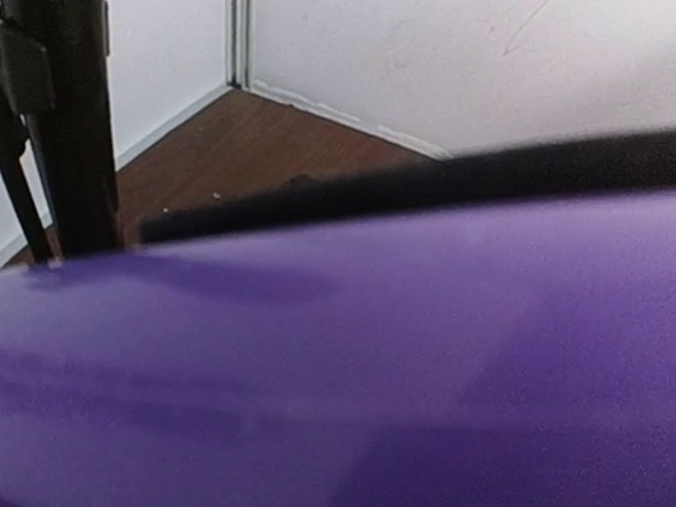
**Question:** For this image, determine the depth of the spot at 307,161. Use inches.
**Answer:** about 24.2 inches

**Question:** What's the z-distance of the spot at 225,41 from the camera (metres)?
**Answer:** about 0.717 metres

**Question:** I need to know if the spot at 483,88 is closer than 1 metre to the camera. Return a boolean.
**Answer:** true

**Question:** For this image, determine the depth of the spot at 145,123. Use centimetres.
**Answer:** about 63.1 centimetres

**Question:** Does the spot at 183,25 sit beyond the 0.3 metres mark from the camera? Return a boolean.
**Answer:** true

